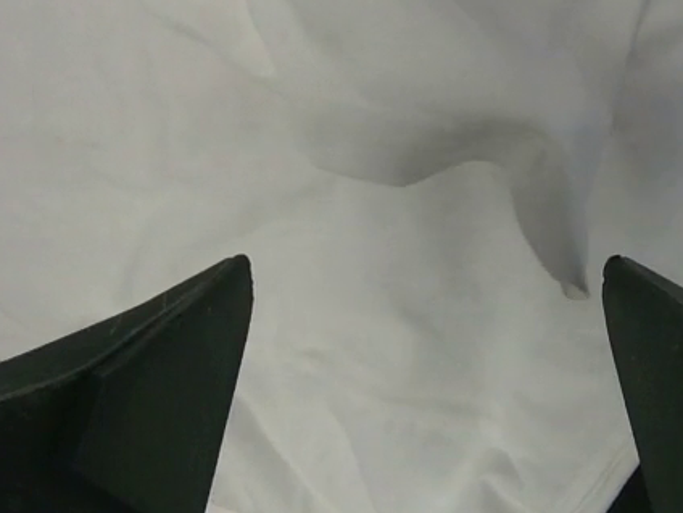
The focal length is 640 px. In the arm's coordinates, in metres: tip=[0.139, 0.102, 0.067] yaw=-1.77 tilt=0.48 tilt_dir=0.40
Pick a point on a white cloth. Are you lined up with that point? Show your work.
White cloth: pixel (205, 25)
Going straight down, the gripper lands at: (483, 163)
Error right in the image ≈ -0.093 m
Error up in the image ≈ 0.038 m
Image right, in the arm's axes = (cos(yaw), sin(yaw)) = (cos(-1.77), sin(-1.77)) = (-0.198, -0.980)
Image up, in the arm's axes = (-sin(yaw), cos(yaw)) = (0.980, -0.198)
Move = error right * image right + error up * image up = -0.093 * (-0.198, -0.980) + 0.038 * (0.980, -0.198) = (0.056, 0.084) m
New position = tip + move = (0.139, 0.102) + (0.056, 0.084) = (0.195, 0.186) m
Distance to move = sqrt(0.056^2 + 0.084^2) = 0.101 m
Lined up (within 0.02 m)? 0.101 >= 0.02, so no
